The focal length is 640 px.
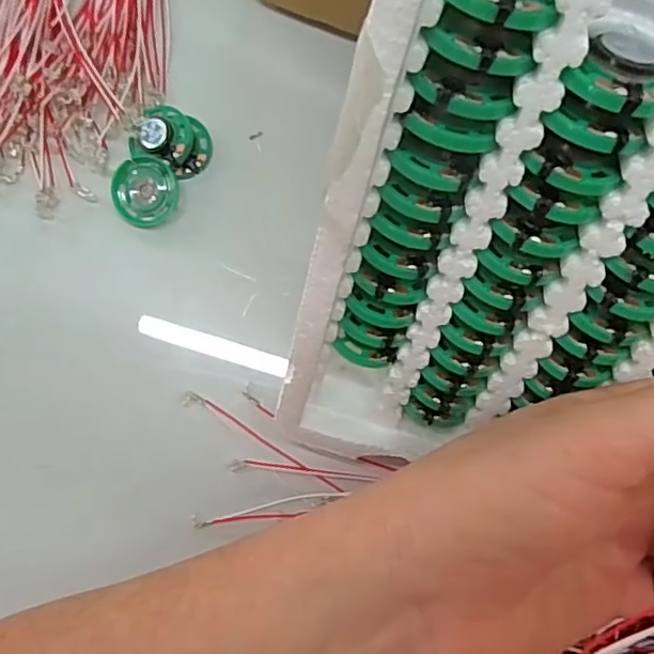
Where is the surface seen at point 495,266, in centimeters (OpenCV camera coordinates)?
(4.8, -1.7, 18.2)

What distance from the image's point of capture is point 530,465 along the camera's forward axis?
0.155 meters

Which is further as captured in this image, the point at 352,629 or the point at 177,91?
the point at 177,91

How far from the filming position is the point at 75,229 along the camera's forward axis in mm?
271

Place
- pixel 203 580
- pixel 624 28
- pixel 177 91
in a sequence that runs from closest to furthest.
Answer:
pixel 624 28
pixel 203 580
pixel 177 91

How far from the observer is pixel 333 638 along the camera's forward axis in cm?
16.6

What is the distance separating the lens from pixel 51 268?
0.271 metres

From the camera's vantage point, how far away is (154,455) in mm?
262

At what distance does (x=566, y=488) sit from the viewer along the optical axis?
15.3 centimetres

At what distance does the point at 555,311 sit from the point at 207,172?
0.539ft

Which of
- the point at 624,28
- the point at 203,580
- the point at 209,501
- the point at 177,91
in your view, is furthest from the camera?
the point at 177,91

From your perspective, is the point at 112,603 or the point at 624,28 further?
the point at 112,603

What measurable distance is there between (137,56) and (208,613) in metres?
0.227

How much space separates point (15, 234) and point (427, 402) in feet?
0.613

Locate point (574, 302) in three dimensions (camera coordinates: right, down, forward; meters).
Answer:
(0.072, -0.007, 0.184)

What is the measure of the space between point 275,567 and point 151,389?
0.388 feet

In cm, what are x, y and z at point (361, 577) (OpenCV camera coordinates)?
(0.9, 6.5, 16.4)

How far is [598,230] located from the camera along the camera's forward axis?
168 mm

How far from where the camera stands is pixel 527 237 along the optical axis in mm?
171

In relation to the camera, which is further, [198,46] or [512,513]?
[198,46]

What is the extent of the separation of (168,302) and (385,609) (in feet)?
0.539

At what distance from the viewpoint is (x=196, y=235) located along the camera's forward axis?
0.282 m

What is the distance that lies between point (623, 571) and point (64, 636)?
0.553 feet
